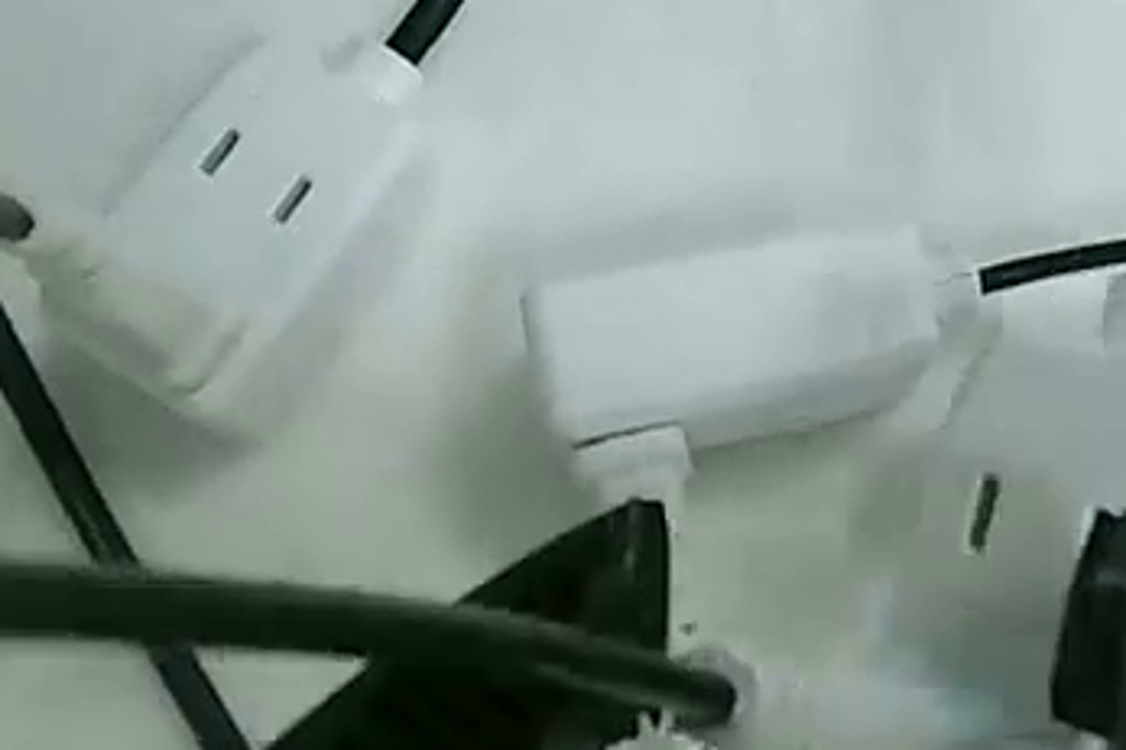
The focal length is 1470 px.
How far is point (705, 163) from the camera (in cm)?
21.4
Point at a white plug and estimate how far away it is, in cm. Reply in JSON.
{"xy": [219, 277], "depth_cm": 18.8}
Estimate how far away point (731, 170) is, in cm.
21.3
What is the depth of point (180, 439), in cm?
20.9
